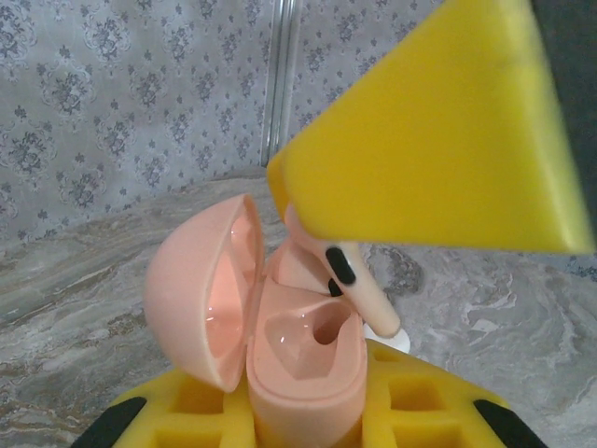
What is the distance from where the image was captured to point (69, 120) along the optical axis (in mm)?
459

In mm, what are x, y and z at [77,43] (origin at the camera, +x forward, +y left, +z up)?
(438, 272, 219)

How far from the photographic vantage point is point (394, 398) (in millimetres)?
68

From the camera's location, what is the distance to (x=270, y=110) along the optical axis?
0.801 metres

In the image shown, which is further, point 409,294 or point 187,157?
point 187,157

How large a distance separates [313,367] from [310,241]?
0.021 meters

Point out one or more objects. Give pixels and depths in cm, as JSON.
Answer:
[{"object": "lid", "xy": [201, 289], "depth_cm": 5.4}, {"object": "empty socket", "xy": [322, 331], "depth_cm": 7.2}, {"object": "earbud", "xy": [359, 280], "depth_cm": 6.4}]

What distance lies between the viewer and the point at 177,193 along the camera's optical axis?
61.7cm

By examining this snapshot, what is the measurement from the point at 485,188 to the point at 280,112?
0.804 metres

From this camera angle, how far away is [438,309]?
43.3cm

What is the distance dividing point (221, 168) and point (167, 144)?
151 millimetres

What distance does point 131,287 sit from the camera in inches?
15.41

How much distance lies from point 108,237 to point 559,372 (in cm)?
53.9

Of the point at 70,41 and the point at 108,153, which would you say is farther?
the point at 108,153

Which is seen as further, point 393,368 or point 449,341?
point 449,341

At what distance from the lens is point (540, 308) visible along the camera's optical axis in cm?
46.3

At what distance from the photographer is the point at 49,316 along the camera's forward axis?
34.0cm

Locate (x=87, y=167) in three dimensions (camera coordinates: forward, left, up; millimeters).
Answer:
(499, 297, 78)
